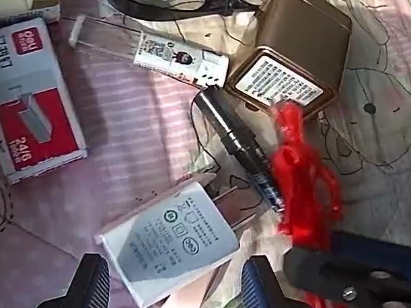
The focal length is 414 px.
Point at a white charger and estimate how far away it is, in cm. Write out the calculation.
Location: (171, 242)
Endpoints: (146, 205), (191, 282)
Size in the image = sqrt((191 - 146)**2 + (282 - 205)**2) = 89 px
Physical size ~ 3.3 cm
Depth = focal length * physical size / size in the image = 414 * 3.3 / 89 = 15.4 cm
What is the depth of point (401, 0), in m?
0.28
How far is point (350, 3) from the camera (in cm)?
25.9
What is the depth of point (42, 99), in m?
0.17
